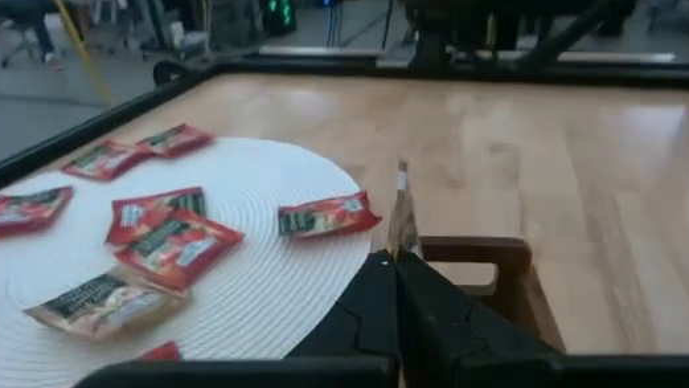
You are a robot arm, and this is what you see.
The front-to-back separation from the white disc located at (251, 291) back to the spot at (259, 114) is 280 millimetres.
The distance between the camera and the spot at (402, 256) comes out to 102 millimetres.
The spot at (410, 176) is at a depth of 392 millimetres.
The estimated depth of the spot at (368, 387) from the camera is 35 millimetres.
